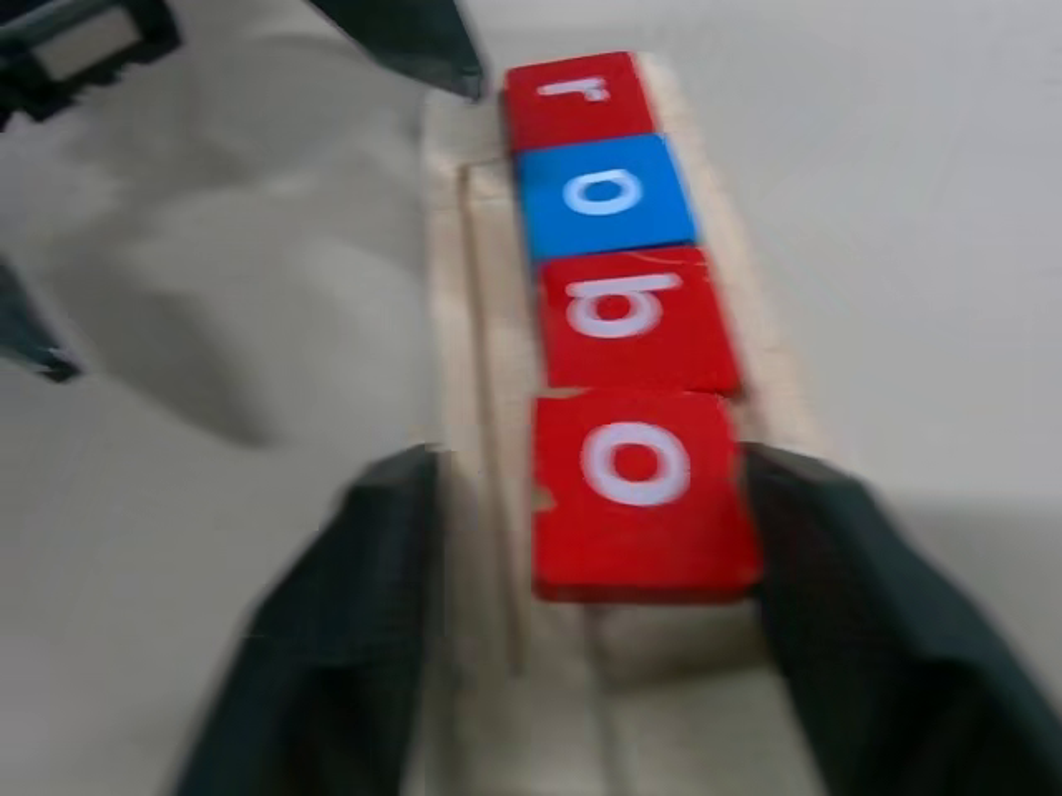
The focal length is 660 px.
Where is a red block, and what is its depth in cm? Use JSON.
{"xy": [639, 521], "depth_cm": 9.3}
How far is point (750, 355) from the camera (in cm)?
11.2
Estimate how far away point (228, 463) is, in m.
0.116
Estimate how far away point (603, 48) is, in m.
0.168
